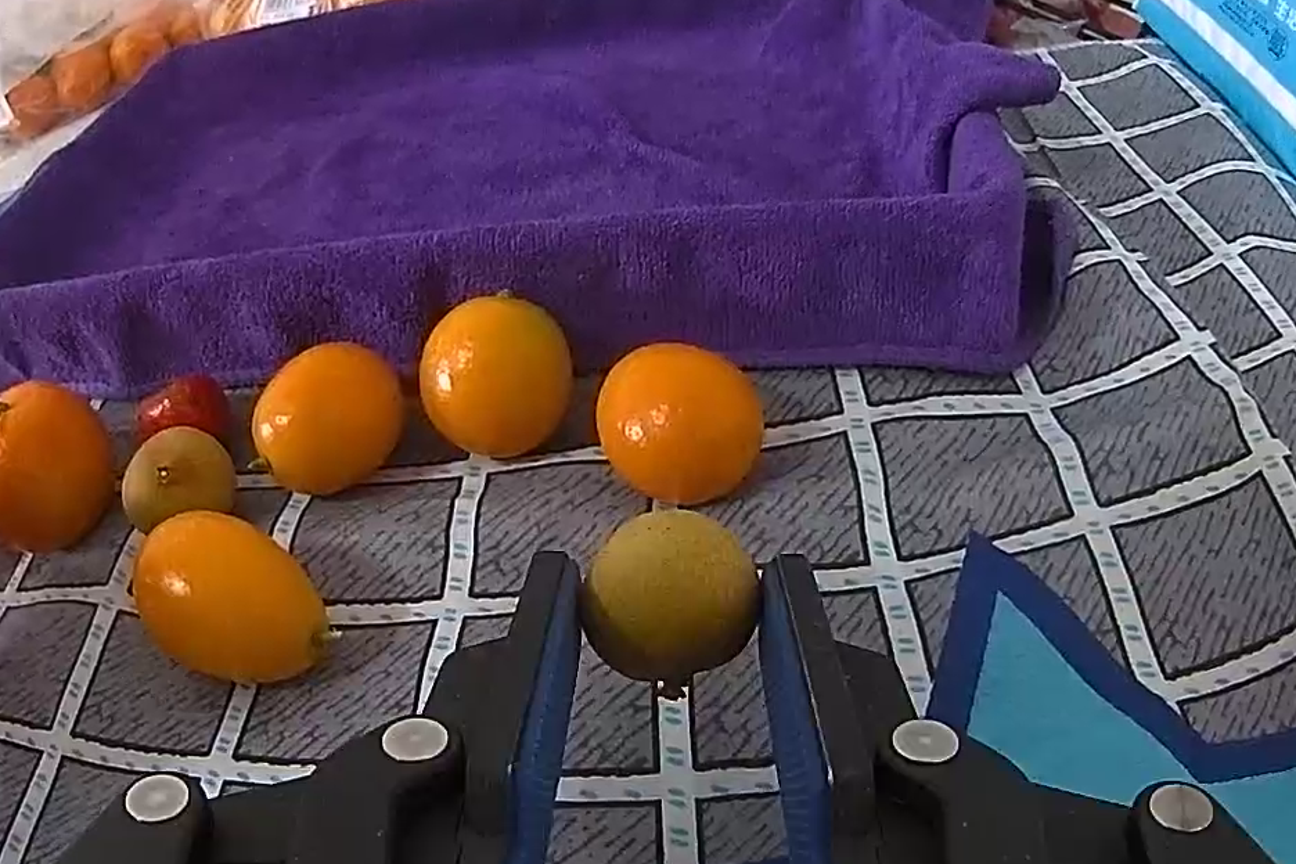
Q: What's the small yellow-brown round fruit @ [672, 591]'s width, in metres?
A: 0.024 meters
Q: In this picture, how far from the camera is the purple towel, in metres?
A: 0.263 meters
